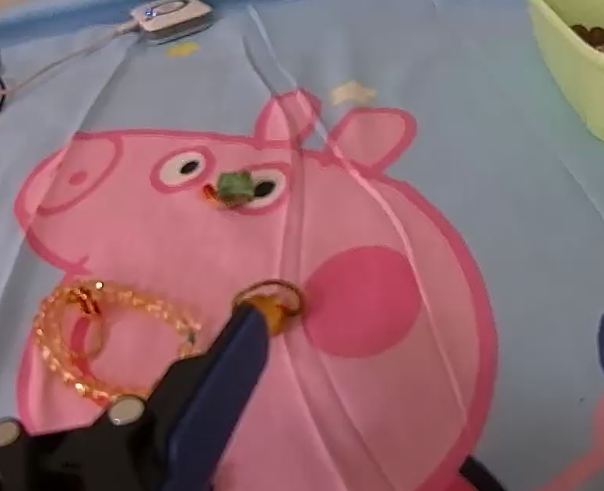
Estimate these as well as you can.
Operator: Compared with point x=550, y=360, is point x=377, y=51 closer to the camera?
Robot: no
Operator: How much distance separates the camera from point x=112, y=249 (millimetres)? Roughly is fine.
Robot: 196 millimeters
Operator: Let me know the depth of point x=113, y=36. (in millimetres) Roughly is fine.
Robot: 369 millimeters
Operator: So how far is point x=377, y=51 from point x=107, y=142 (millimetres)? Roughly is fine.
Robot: 180 millimeters
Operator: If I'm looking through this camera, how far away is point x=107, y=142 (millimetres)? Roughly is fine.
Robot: 253 millimeters
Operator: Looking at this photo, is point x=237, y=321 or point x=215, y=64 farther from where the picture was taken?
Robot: point x=215, y=64
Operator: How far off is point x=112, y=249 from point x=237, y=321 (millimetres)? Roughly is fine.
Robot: 115 millimeters
